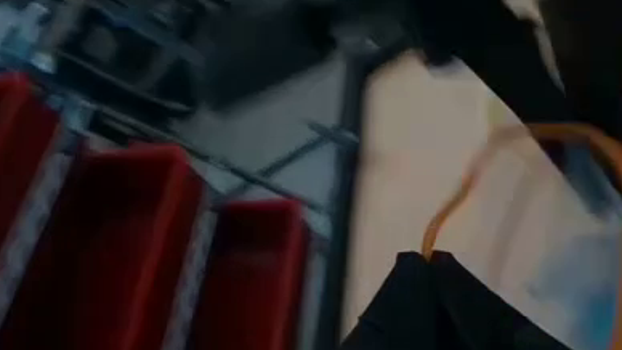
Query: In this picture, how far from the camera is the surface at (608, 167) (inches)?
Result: Somewhere near 5.5 inches.
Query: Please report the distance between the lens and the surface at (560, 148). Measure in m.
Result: That's 0.142 metres.
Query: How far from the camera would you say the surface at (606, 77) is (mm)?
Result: Its depth is about 132 millimetres.
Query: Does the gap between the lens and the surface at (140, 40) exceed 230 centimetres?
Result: Yes.
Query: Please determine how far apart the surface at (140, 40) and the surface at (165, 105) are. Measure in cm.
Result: Around 47.6 centimetres.
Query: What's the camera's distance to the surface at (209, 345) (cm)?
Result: The depth is 128.1 centimetres.
